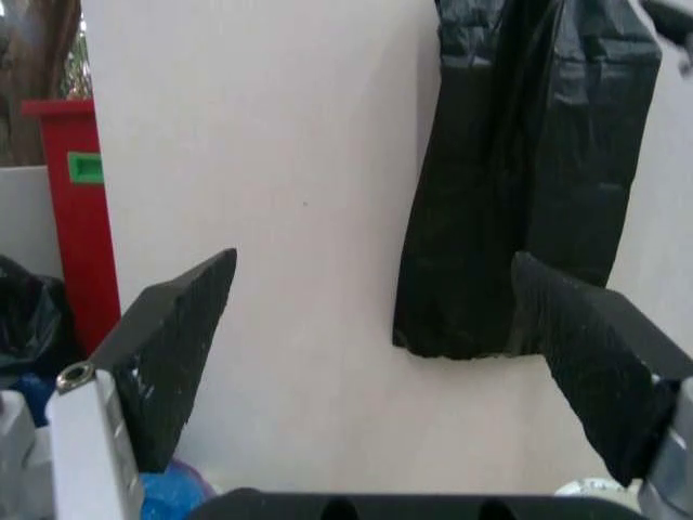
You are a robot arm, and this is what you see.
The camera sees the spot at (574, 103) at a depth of forty-four centimetres.
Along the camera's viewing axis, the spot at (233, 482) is sixty-one centimetres out.
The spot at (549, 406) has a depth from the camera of sixty-four centimetres.
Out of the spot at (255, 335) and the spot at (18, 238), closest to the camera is the spot at (255, 335).
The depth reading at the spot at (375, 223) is fifty-three centimetres.
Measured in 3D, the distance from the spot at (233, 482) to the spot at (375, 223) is forty-two centimetres.
